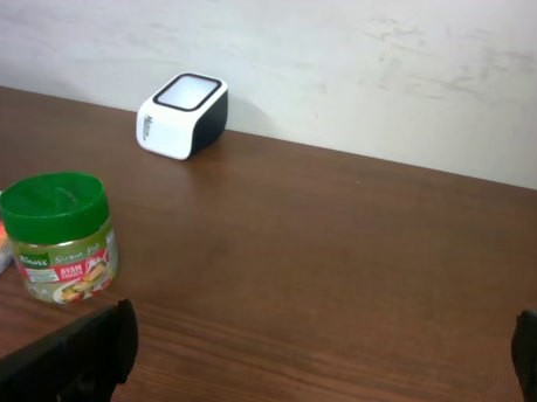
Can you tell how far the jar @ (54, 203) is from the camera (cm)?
26.7 cm

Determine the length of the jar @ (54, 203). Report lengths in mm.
99 mm

